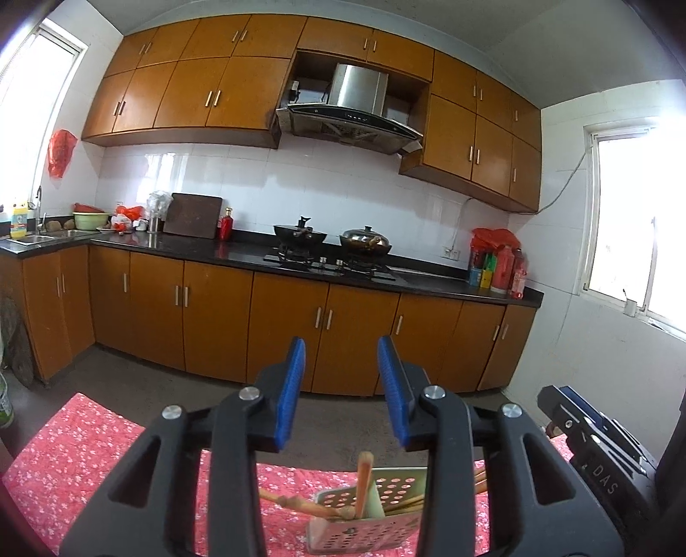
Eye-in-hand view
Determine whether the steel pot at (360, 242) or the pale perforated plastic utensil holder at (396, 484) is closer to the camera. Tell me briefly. The pale perforated plastic utensil holder.
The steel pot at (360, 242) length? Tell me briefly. That's around 26.4 cm.
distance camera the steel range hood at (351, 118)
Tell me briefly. The steel range hood at (351, 118) sits about 119.7 cm away.
